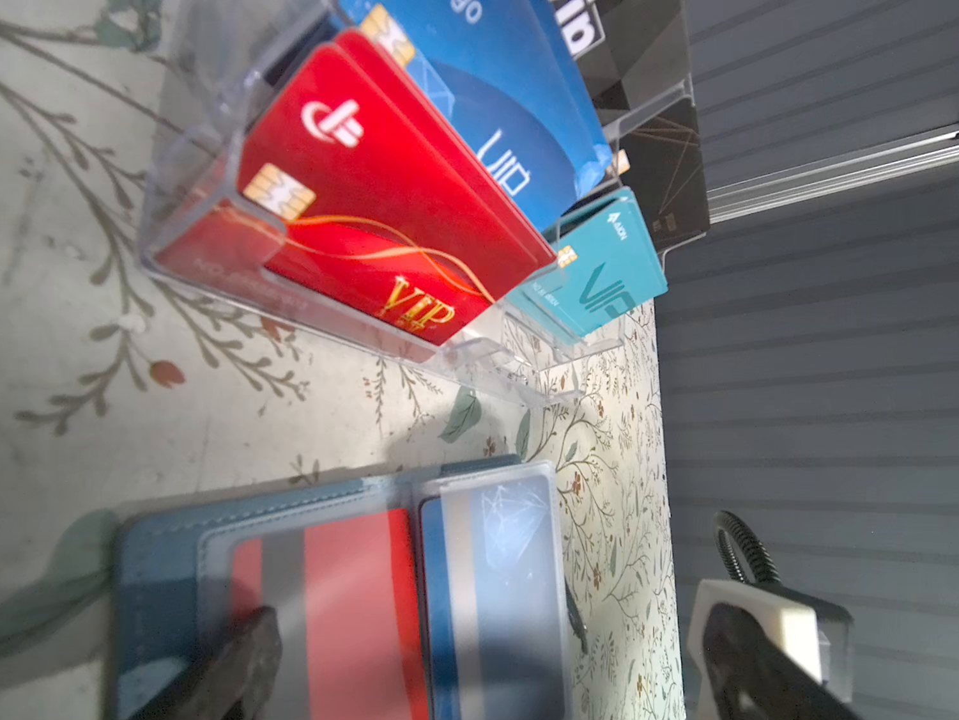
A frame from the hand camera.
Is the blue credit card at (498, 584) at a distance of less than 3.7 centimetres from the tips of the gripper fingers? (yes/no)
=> no
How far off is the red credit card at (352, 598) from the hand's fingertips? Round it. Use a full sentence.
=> The separation between the fingertips and the red credit card at (352, 598) measures 0.04 metres.
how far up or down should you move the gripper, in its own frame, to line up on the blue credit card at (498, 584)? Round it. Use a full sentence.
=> The TCP, moving up or down in the gripper's own frame to center on the blue credit card at (498, 584), needs to go 0.04 metres down.
